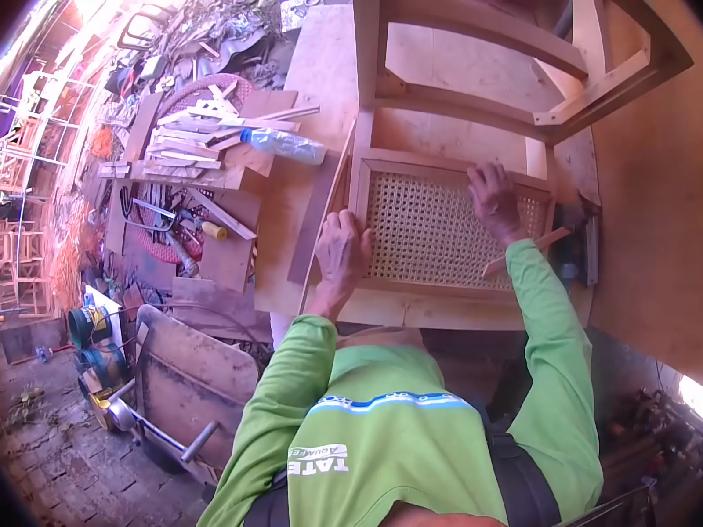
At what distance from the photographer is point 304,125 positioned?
60.4 cm

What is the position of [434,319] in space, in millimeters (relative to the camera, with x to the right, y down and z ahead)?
(196, 133, 612)

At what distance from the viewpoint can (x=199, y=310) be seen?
4.059 ft

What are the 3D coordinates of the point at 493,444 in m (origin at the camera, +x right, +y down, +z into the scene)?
(0.154, 0.201, 0.217)

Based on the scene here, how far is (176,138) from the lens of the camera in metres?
0.591

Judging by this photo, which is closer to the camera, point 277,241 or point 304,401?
point 304,401

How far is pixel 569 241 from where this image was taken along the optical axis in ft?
1.758

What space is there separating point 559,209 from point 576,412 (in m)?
0.566

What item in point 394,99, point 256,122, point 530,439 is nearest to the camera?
point 530,439

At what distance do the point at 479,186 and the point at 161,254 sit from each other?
33.35 inches

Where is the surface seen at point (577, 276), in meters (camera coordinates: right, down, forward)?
(0.615, 0.038, 0.544)

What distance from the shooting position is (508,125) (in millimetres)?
474

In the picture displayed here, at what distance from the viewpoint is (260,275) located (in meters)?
0.632

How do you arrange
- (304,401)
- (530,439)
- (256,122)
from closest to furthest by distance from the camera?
(530,439) < (304,401) < (256,122)

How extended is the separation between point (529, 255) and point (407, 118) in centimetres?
44.2

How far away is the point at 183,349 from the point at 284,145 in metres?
1.279

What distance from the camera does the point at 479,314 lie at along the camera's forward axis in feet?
1.967

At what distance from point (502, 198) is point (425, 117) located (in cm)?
32.0

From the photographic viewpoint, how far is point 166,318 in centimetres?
125.3

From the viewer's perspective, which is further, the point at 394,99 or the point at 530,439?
the point at 394,99

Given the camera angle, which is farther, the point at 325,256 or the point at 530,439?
the point at 325,256

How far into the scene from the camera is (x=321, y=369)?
403 mm

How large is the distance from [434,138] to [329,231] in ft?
1.167
